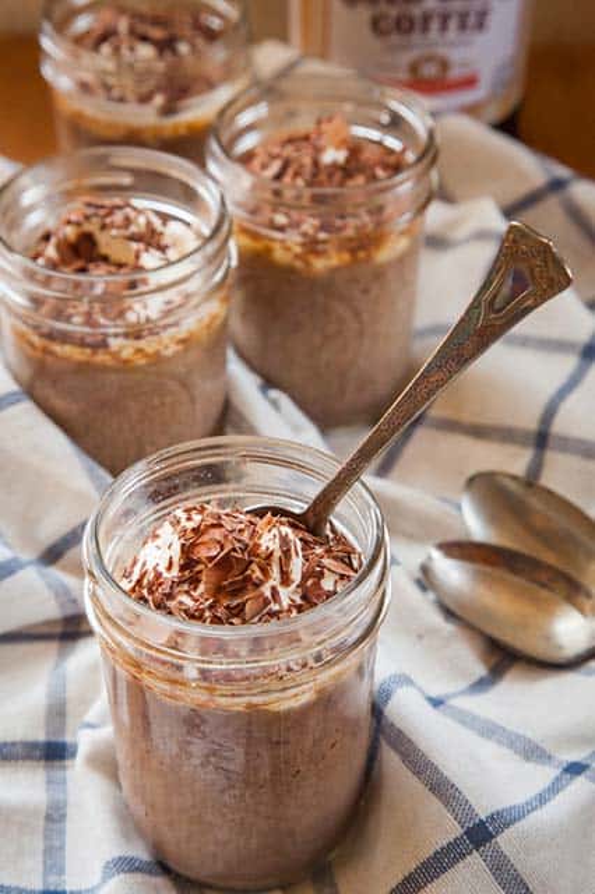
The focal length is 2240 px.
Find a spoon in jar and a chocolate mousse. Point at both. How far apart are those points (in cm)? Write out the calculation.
Spoon in jar: pixel (458, 348), depth ≈ 55.0 cm
Chocolate mousse: pixel (239, 743), depth ≈ 53.6 cm
Difference across the image ≈ 10.9 cm
Depth difference = 55.0 − 53.6 = 1.4 cm
Straight-line distance = √(difference across the image² + depth difference²) = √(10.9² + 1.4²) = 11.0 cm
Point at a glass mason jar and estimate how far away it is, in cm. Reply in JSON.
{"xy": [239, 689], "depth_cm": 52.5}
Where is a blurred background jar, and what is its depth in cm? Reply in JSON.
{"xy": [327, 236], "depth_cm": 68.6}
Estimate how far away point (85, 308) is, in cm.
64.4
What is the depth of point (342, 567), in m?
0.544
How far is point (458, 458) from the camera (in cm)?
71.8
